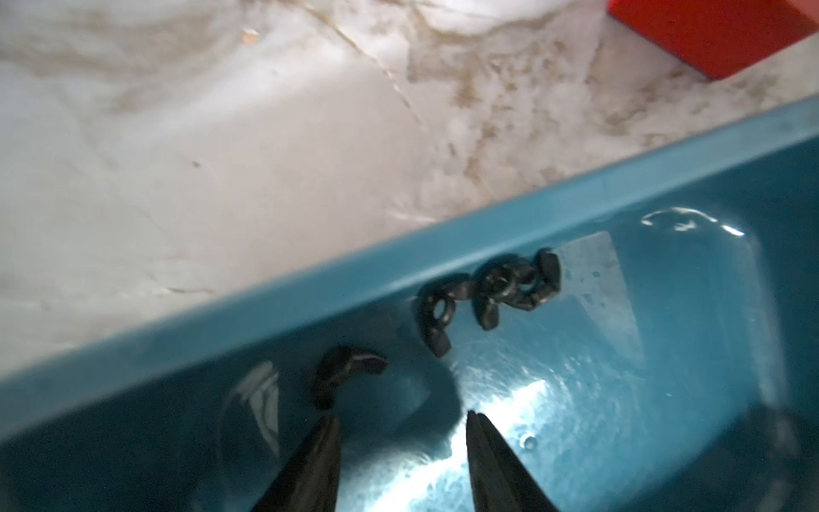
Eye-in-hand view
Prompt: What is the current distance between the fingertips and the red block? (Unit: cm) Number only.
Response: 16.0

